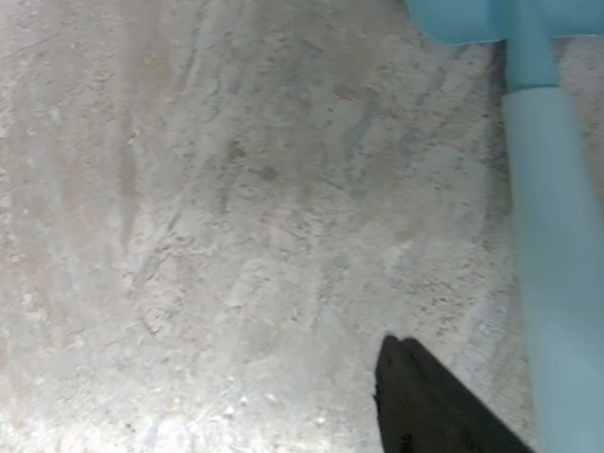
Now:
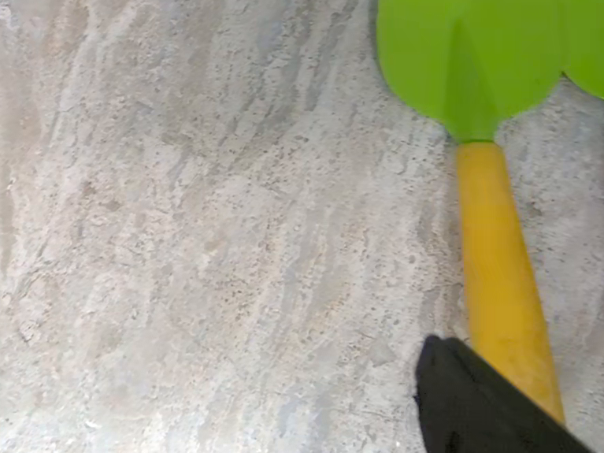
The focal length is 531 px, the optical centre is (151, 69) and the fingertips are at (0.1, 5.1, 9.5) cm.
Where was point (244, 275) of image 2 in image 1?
[450, 278]
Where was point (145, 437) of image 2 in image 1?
out of view
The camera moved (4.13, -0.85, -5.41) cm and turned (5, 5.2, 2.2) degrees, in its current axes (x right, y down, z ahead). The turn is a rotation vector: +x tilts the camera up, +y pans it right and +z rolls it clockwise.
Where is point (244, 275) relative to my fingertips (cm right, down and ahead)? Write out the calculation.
Same point in image 1: (450, 278)
Lens distortion: small
With the camera's turn undone = (450, 278) rotated by (-5, -5.2, -2.2) degrees = (408, 311)
Parallax in x = 408 - 244 = 164 px
Pixels from centre = 408 - 151 = 257 px
Depth = (focal length × move right - pixels from centre × move ahead) / parallax = (531 × 4.13 - 257 × (-5.41)) / 164 = (2193.03 - (-1390.37)) / 164 = 3583.4 / 164 = 21.9 cm
Right of the camera ≈ 3.8 cm
Down from the camera ≈ 7.9 cm
Offset = (right, down, depth) - fingertips = (3.8, 7.9, 21.9) - (0.1, 5.1, 9.5) = (3.7, 2.8, 12.4) cm
Would closing now pinch that exact spot? no
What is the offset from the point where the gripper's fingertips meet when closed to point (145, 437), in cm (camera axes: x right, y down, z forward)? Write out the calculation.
Same point in image 1: out of view, so can't triangulate
Depth by eye ≈ 21.6 cm
Right of the camera ≈ -0.3 cm
Down from the camera ≈ 14.0 cm
Offset = (right, down, depth) - fingertips = (-0.3, 14.0, 21.6) - (0.1, 5.1, 9.5) = (-0.4, 8.9, 12.1) cm
Would closing now pinch that exact spot? no
